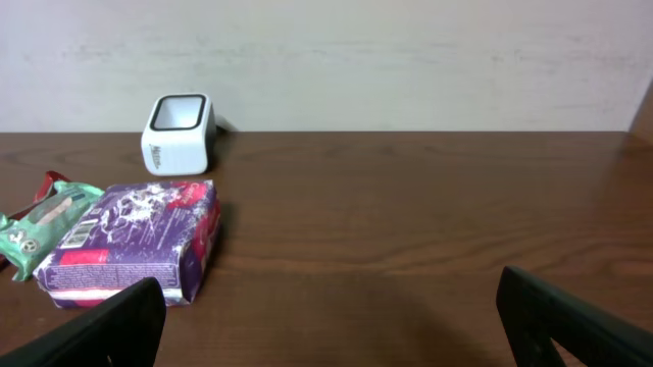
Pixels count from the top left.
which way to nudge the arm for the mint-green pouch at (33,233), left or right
left
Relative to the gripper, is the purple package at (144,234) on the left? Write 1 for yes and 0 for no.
1
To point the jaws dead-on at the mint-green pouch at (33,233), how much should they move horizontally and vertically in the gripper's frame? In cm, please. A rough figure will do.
28 to the left; 11 down
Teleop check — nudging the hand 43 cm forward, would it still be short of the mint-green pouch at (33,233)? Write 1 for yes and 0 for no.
0
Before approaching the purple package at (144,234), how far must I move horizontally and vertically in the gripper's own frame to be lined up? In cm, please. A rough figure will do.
15 to the left; 9 down
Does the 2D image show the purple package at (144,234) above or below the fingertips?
above
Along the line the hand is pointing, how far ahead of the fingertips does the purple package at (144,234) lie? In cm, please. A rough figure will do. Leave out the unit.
16
